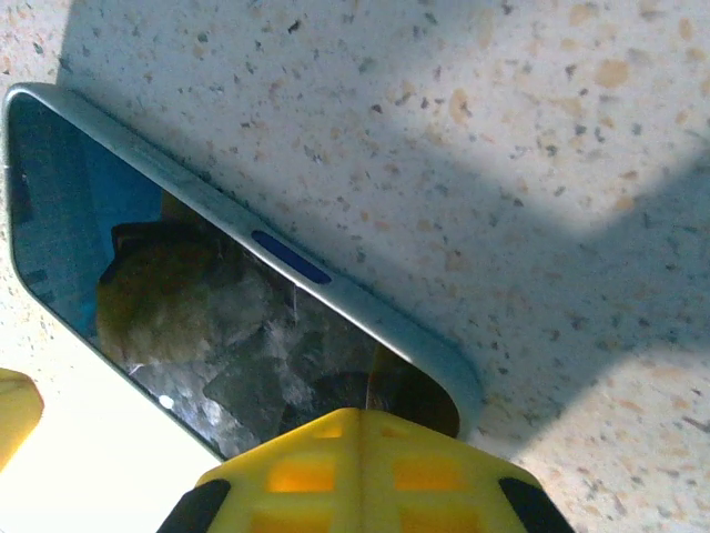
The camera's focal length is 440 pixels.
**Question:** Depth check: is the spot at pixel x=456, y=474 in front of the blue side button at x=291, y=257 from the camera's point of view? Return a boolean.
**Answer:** true

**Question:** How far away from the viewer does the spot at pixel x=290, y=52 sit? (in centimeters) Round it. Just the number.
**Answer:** 9

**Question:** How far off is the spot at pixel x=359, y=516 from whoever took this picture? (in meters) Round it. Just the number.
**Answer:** 0.06

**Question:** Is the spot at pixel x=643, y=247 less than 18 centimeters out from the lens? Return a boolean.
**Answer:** true

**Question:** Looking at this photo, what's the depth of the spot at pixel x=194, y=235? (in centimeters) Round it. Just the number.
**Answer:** 11

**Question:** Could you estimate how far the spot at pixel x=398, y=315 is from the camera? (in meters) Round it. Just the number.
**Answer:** 0.10

